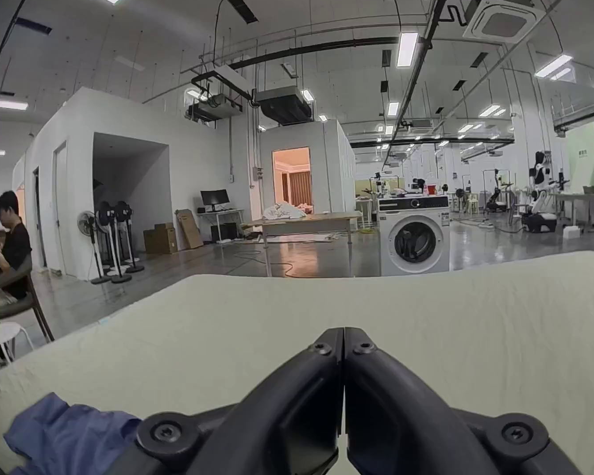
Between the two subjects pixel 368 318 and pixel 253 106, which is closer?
pixel 368 318

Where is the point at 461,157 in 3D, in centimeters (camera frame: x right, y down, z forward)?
(508.4, -249.9, 640.2)

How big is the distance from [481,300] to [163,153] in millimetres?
5919

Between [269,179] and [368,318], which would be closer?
[368,318]

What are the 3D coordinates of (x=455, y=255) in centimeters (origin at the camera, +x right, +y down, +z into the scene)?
(207.3, 27.4, 285.2)

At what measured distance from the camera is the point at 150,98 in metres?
6.495

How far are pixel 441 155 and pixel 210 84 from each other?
23.000 ft

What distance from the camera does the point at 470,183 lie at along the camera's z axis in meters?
6.418

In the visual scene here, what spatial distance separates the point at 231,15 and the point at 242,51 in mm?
1170

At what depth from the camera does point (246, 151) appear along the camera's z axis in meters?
6.437

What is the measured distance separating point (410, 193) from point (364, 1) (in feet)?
16.470

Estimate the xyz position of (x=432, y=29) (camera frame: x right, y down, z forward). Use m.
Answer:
(2.012, -3.363, 2.652)

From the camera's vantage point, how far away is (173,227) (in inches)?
198.90

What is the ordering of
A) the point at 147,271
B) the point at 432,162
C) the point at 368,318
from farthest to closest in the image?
the point at 432,162, the point at 147,271, the point at 368,318

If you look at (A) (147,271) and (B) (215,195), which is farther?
(B) (215,195)

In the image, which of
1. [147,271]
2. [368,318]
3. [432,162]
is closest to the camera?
[368,318]

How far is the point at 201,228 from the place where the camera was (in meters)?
5.856

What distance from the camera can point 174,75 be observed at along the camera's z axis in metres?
6.030

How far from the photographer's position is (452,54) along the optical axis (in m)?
5.053

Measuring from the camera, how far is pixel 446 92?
6.871m

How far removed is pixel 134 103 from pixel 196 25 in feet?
8.177

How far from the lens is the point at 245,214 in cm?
668.3

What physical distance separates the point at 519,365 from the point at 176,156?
6.083m
